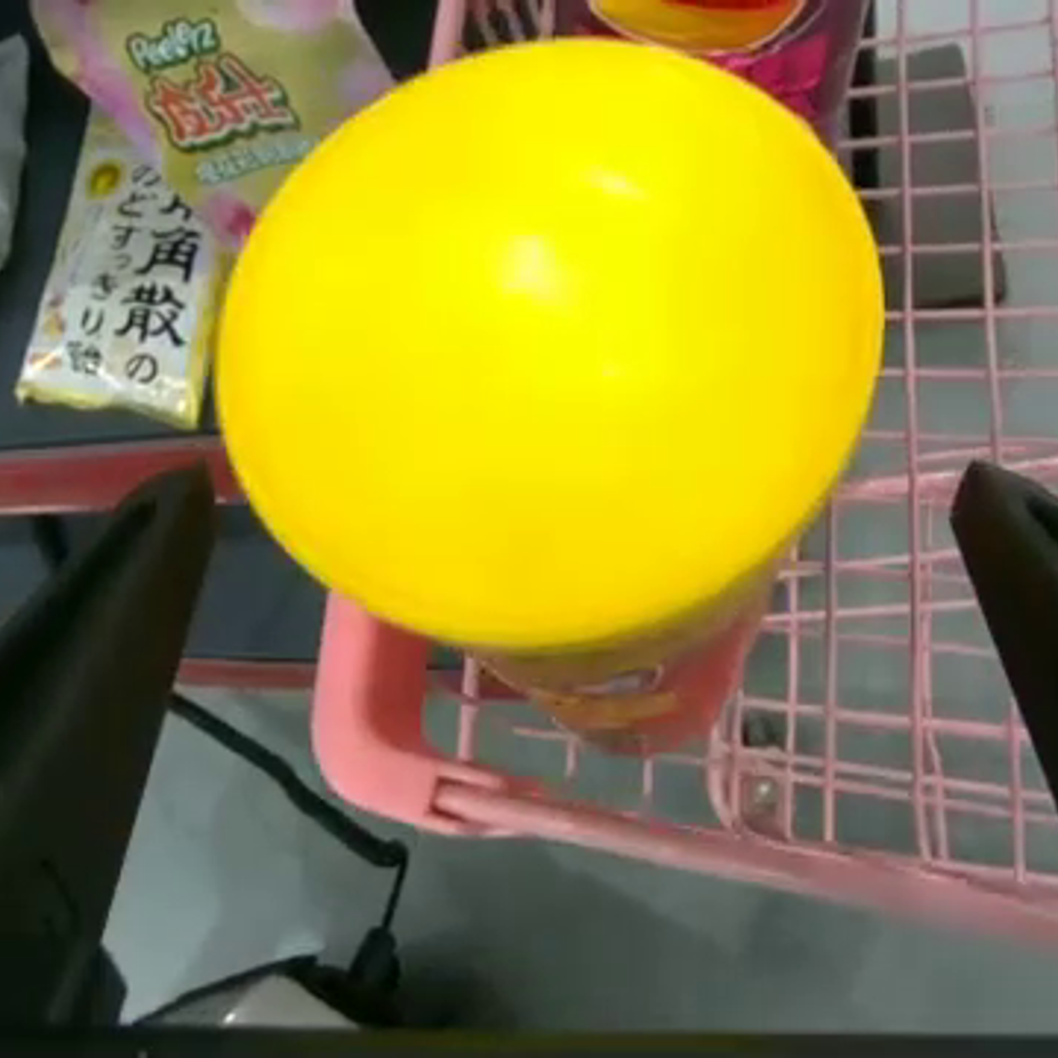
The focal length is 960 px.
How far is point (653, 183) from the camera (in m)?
0.086
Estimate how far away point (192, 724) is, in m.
1.061
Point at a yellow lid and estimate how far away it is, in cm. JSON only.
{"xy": [553, 324], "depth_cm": 8.3}
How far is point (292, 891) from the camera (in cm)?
97.7
